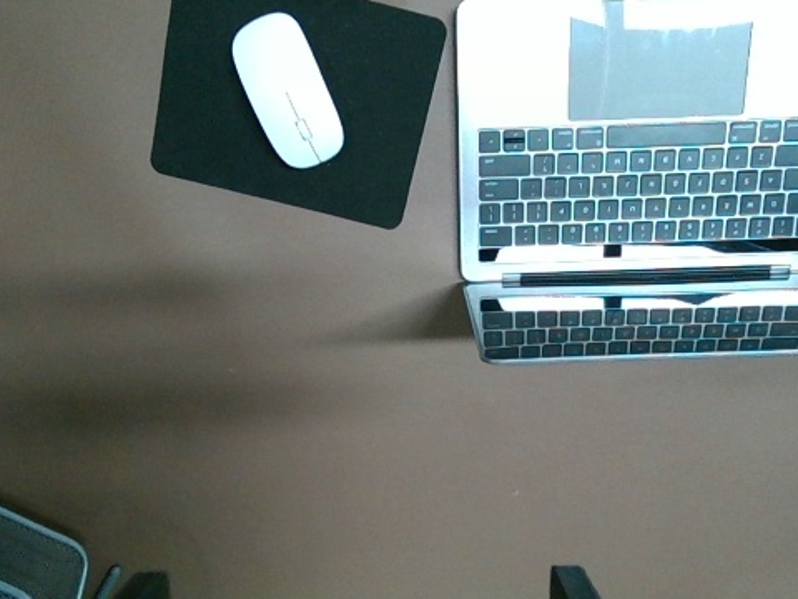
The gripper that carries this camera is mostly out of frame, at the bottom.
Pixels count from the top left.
The laptop sits 49.6cm from the camera.
For the fingers to point right at the laptop, the wrist-cam view says move up.
The left/right displacement of the laptop relative to the tool tip is 20.4cm right.
